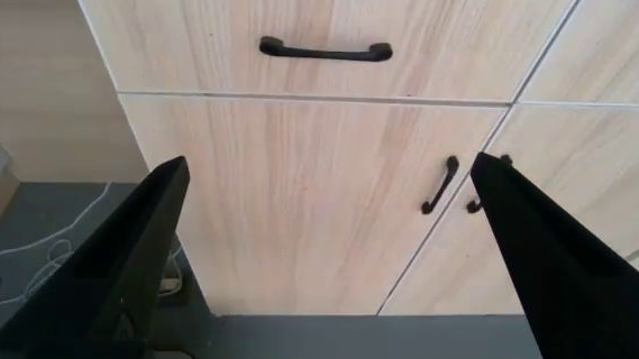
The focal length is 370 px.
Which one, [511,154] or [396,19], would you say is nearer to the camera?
[396,19]

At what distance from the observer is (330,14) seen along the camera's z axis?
12.17 inches

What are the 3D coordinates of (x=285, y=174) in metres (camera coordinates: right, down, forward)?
(-0.047, -0.006, 0.511)

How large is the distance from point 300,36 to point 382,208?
364 mm

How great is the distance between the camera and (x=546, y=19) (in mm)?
339

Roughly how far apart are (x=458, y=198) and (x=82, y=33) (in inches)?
37.80

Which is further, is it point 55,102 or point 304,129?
point 55,102

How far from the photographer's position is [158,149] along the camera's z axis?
0.441 m

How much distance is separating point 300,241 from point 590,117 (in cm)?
49.3

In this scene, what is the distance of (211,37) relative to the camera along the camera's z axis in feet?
1.040

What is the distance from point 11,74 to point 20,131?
247 mm

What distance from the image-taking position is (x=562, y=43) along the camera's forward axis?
36.4cm

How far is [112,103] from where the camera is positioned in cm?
108.0

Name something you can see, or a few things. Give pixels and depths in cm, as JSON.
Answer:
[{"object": "drawer handle", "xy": [325, 51], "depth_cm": 34.1}]

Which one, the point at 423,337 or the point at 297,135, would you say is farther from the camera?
the point at 423,337

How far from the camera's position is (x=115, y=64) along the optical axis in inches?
13.02

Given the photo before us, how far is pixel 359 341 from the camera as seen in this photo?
3.578ft

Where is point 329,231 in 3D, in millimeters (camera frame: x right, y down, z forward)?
(18, 98, 680)
